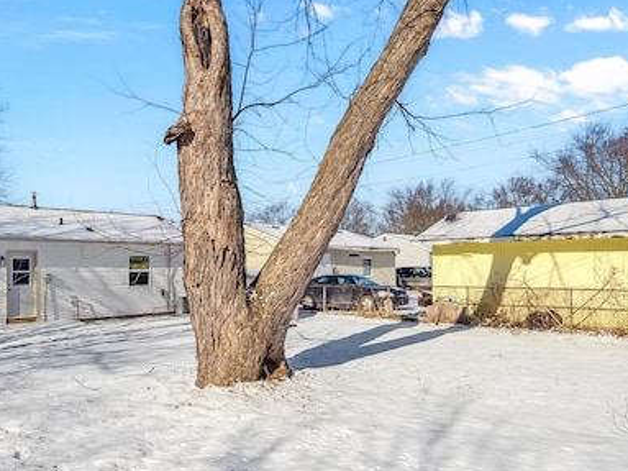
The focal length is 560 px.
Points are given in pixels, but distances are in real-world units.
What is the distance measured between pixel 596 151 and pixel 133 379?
3877 centimetres

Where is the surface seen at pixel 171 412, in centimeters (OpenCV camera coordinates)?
(-145, 179, 558)

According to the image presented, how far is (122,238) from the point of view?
17.5 meters

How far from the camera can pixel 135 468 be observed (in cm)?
406

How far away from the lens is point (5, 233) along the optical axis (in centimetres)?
1511

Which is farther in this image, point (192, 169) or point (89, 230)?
point (89, 230)

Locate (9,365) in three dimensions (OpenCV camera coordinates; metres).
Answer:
(-4.69, 1.99, 8.38)

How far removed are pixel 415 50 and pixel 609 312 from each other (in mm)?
11350

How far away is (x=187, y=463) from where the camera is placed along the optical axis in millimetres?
4233

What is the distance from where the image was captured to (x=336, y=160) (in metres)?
6.71

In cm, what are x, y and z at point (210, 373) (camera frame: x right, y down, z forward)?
(-120, 159, 641)

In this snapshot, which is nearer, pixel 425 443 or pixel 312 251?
pixel 425 443

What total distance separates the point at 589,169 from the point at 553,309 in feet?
87.5

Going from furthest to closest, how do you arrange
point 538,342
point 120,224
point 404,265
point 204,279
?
1. point 404,265
2. point 120,224
3. point 538,342
4. point 204,279

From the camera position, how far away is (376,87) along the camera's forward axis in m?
6.74

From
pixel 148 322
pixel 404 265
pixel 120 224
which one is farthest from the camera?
pixel 404 265

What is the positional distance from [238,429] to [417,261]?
40.3m

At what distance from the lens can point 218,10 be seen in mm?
6711

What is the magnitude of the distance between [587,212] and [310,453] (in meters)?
14.8

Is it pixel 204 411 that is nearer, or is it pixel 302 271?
pixel 204 411

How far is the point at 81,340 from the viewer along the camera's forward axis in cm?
1166

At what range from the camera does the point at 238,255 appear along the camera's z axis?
653cm

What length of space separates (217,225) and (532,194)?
4745 cm
